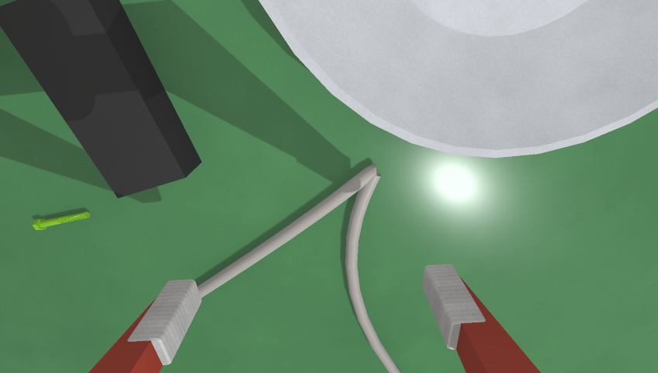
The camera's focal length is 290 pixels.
* **the bolt at (60, 220) distance along gripper axis:** 3.6 cm.
* **camera range to the surface at (531, 167):** 13.5 cm.
* **camera depth of the block at (103, 88):** 9.3 cm.
* **offset to the surface at (230, 363), gripper frame:** 5.4 cm left, 10.3 cm down, 4.1 cm forward.
* **the surface at (566, 236) observed depth:** 15.4 cm.
* **L/R of the block at (103, 88) w.r.t. gripper:** Left.
